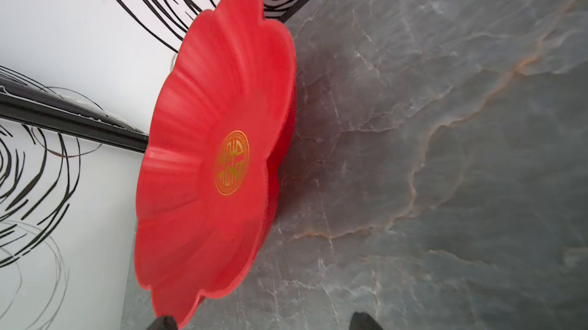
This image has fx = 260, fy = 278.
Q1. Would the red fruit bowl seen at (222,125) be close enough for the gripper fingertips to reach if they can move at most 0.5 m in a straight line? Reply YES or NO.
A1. YES.

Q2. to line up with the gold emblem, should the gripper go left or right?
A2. left

